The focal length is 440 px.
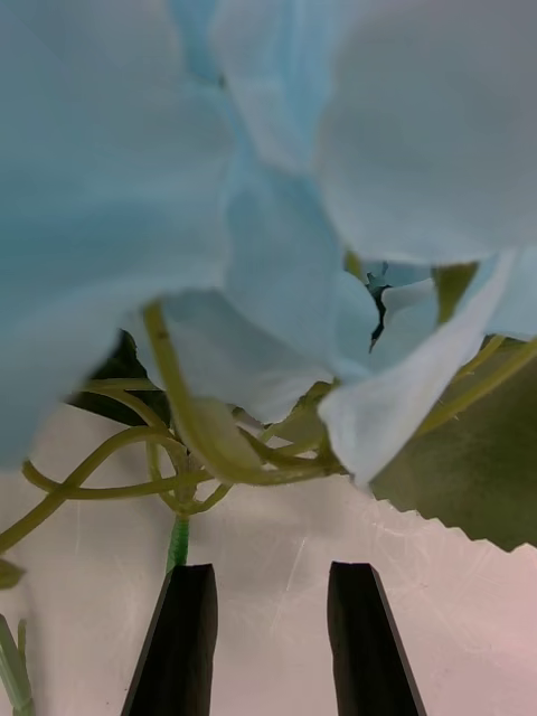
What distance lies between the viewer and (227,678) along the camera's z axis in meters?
0.126

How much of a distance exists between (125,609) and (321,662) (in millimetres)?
58

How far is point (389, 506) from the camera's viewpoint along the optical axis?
0.114m

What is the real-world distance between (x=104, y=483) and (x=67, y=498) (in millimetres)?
10

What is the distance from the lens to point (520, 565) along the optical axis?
0.116 meters

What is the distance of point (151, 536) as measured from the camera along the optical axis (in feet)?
0.382

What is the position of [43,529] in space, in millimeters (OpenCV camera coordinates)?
(-59, 46, 116)

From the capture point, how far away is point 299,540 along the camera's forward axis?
11.6cm

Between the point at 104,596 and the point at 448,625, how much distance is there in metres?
0.096

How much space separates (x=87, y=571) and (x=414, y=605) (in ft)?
0.296

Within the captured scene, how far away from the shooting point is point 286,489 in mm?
113

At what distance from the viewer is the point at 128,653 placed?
0.125 m

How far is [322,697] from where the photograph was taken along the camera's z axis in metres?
0.127

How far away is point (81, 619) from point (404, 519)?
9.4 cm

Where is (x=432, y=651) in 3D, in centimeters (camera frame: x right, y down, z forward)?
(4.8, 8.3, 12.3)

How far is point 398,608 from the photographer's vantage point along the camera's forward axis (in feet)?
0.394

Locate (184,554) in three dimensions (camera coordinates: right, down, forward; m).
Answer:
(-0.021, 0.052, 0.117)

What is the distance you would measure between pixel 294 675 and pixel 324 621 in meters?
0.020
